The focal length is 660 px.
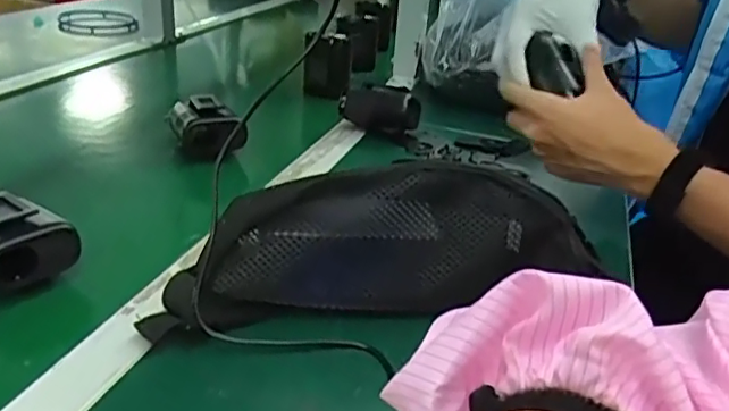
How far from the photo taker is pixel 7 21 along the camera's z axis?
3.714ft

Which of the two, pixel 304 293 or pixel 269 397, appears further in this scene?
pixel 304 293

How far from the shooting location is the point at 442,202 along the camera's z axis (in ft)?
1.470

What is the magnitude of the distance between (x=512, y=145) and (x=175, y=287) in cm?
46.9

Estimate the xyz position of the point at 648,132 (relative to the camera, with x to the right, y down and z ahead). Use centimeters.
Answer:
(22.9, -5.9, 52.7)

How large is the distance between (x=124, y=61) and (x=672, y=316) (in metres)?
0.907

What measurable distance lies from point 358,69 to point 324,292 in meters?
0.630

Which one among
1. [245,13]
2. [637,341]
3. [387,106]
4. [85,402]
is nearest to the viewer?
[637,341]

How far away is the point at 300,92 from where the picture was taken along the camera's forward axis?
89.4 centimetres

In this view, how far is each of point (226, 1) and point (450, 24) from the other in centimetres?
90.8

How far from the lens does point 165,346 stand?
0.400m

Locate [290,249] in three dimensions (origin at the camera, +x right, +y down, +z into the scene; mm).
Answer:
(-49, 29, 435)

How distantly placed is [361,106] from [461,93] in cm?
20.9

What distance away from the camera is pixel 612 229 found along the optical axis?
1.976ft

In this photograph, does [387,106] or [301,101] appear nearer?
[387,106]

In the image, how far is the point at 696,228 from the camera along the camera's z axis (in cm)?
53.3

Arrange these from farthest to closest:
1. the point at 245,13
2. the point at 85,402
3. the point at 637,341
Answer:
the point at 245,13 → the point at 85,402 → the point at 637,341

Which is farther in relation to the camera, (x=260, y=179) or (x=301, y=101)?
(x=260, y=179)

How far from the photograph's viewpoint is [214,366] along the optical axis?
0.391 metres

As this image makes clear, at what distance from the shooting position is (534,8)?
24.07 inches

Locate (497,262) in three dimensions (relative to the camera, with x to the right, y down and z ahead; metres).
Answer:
(0.094, 0.040, 0.461)

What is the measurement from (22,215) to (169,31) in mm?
708

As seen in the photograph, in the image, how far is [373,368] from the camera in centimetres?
40.8
